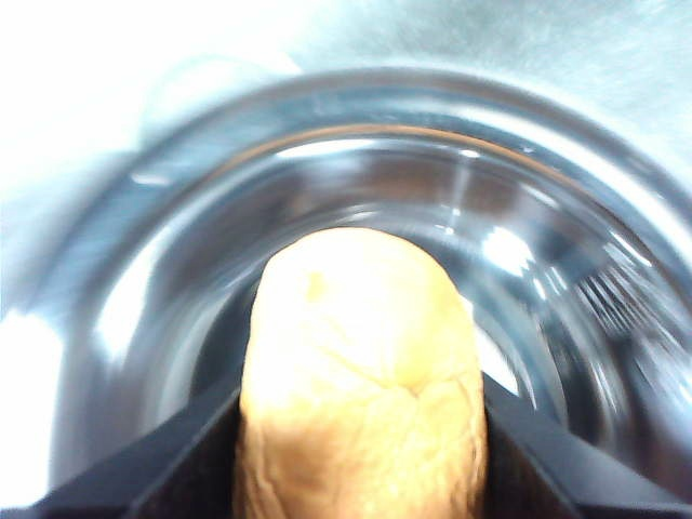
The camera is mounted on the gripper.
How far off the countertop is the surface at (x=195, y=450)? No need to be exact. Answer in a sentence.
The surface at (x=195, y=450) is 20cm above the countertop.
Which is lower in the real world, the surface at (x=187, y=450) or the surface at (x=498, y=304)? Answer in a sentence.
The one that's lower is the surface at (x=498, y=304).
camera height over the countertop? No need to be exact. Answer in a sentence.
The lens's height over the countertop is 27cm.
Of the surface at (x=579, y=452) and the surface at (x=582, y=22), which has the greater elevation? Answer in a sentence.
The one that's higher is the surface at (x=579, y=452).
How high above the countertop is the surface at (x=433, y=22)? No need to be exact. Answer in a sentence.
Measured up from the countertop, the surface at (x=433, y=22) is at 0cm.
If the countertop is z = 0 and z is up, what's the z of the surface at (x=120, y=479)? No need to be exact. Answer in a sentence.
Relative to the countertop, the height of the surface at (x=120, y=479) is 21cm.
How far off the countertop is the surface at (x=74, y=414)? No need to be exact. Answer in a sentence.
Measured up from the countertop, the surface at (x=74, y=414) is at 12cm.
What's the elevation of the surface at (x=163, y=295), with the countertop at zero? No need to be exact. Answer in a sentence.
Measured up from the countertop, the surface at (x=163, y=295) is at 10cm.
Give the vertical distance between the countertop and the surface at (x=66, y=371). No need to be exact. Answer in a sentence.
Measured up from the countertop, the surface at (x=66, y=371) is at 12cm.
